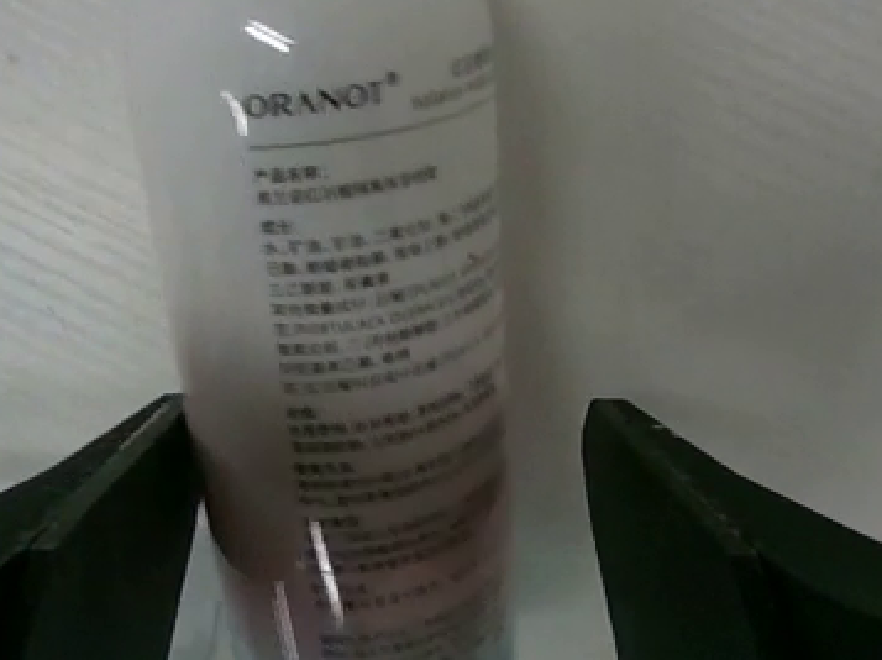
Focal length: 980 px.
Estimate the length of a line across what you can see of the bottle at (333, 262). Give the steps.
Actual size ≈ 4.0 cm
Endpoints: (164, 269), (495, 257)
Apparent size = √((495 - 164)² + (269 - 257)²) = 331 px
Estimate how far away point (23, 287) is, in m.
0.16
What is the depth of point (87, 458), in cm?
11.4
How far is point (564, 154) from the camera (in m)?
0.14
